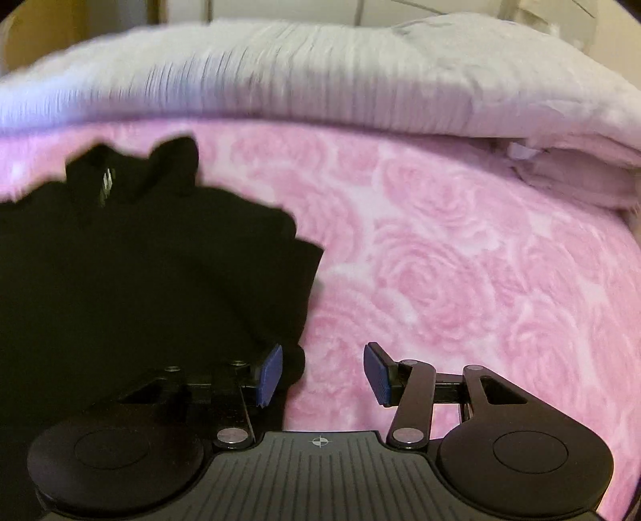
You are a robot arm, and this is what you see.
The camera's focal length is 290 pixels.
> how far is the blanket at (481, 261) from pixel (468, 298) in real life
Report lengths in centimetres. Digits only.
5.2
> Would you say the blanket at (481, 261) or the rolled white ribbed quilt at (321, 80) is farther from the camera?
rolled white ribbed quilt
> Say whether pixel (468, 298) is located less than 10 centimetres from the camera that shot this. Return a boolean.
false
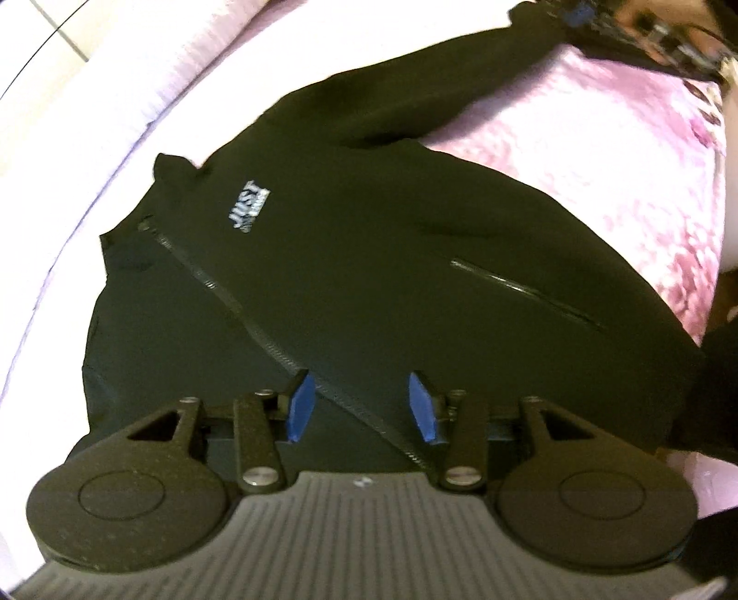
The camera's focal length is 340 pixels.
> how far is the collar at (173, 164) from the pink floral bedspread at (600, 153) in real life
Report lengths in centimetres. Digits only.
49.7
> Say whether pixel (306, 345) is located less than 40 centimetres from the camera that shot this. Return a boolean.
true
